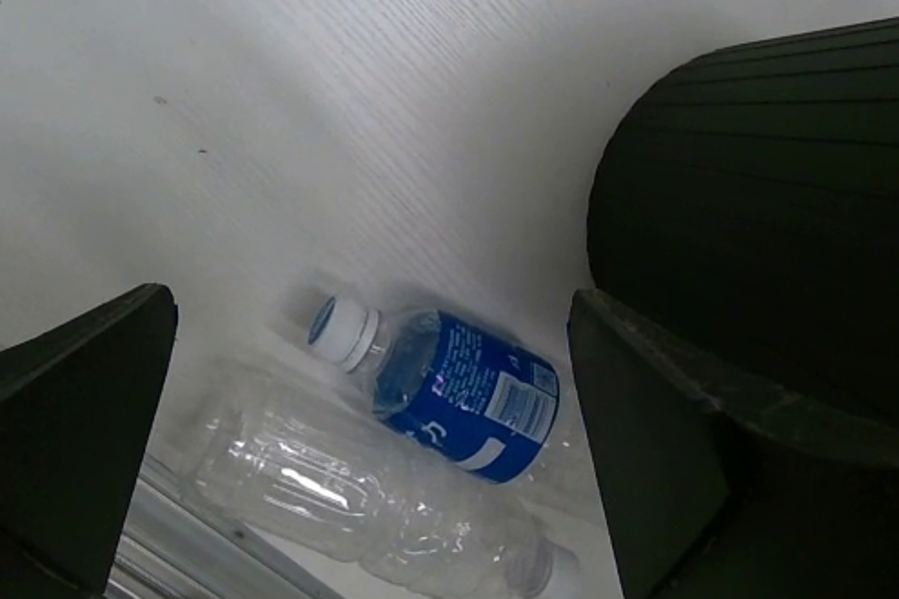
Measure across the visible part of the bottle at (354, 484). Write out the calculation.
Real size ≈ 20.8 cm
Endpoints: (201, 428), (579, 568)
Apparent size = √((579 − 201)² + (568 − 428)²) = 403 px
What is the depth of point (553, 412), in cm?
32.6
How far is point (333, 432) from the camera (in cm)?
33.6
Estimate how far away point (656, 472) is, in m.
0.099
